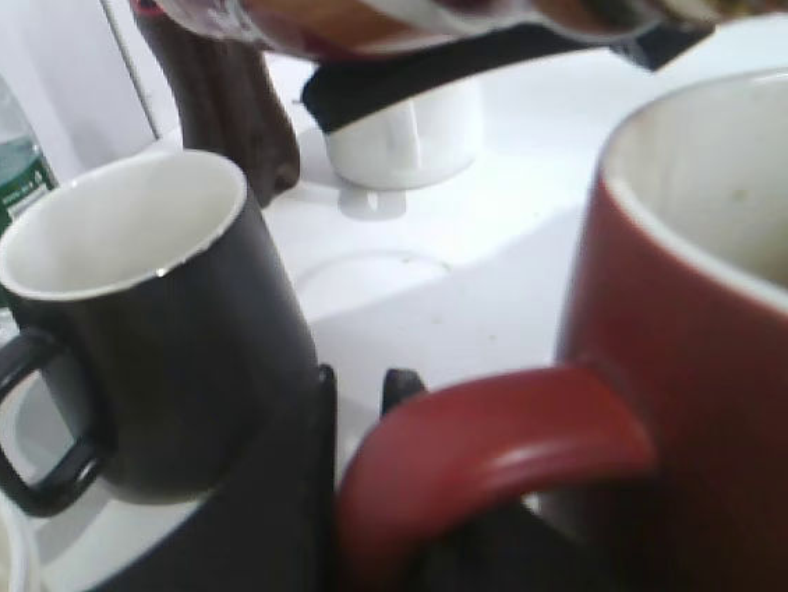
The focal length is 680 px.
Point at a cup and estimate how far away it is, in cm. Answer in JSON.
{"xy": [653, 432], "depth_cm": 6.9}
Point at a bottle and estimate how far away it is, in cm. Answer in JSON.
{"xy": [235, 117], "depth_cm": 30.1}
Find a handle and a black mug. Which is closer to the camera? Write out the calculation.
Handle: pixel (460, 451), depth ≈ 6.6 cm
Black mug: pixel (166, 339), depth ≈ 18.2 cm
Comparison: 6.6 < 18.2
Closer to the camera: handle
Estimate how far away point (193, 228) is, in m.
0.227
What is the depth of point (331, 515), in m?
0.080
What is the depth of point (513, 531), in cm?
7.0
